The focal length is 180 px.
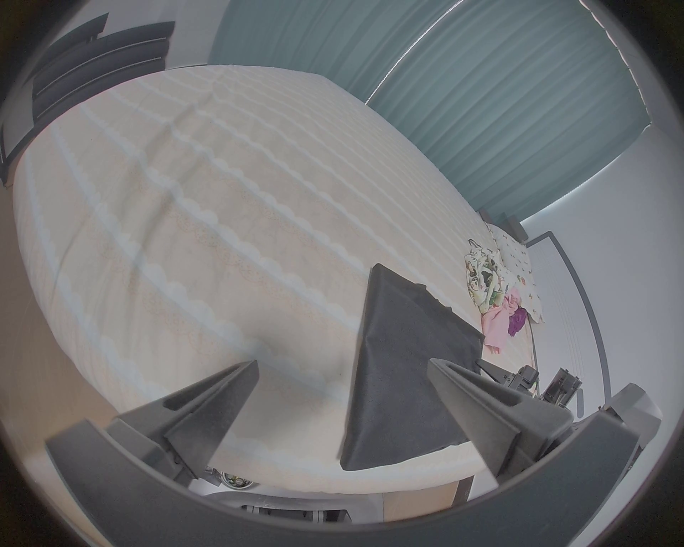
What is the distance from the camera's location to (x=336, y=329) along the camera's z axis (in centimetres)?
19.0

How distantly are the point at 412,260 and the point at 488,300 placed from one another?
0.295 m

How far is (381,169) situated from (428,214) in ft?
0.600

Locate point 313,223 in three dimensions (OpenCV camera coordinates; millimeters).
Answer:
(-36, -66, 236)

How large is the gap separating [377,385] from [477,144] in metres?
1.716

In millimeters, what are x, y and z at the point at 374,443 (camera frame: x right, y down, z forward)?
(32, 163, 137)

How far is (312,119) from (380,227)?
1.124 feet

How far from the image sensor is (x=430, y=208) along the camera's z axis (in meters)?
0.520

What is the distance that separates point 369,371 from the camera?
17.1 cm

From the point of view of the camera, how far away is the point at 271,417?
122mm

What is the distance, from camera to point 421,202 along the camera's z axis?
50.3 cm

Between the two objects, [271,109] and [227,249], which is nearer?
[227,249]

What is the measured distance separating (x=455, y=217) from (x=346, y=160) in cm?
55.5

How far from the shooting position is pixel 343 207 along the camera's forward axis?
28.3 cm

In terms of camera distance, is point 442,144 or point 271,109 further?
point 442,144

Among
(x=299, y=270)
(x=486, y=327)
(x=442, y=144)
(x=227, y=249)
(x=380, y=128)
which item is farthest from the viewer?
(x=442, y=144)

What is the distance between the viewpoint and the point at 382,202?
0.361 m

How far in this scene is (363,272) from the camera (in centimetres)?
24.6

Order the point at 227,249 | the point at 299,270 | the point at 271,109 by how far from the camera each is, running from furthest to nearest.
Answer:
the point at 271,109
the point at 299,270
the point at 227,249

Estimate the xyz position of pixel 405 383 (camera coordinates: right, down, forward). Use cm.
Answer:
(7.4, 12.4, 18.5)

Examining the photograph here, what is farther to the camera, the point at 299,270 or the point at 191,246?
the point at 299,270

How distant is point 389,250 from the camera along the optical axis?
11.88 inches

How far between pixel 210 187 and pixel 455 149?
5.428 ft
